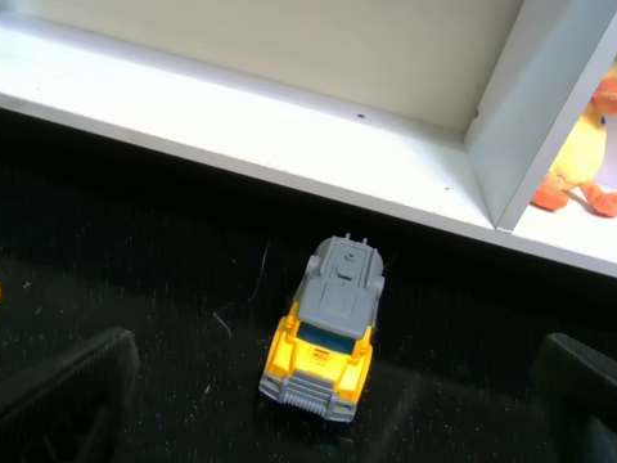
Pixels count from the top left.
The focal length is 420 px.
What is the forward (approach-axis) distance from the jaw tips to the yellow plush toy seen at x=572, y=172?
26.5 centimeters ahead.
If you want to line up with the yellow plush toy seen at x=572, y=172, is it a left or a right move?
For the yellow plush toy seen at x=572, y=172, it's right.
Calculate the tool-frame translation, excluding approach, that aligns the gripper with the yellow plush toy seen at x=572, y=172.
To center the yellow plush toy seen at x=572, y=172 on the tool axis, the gripper moves 19.6 centimeters right and 3.3 centimeters down.
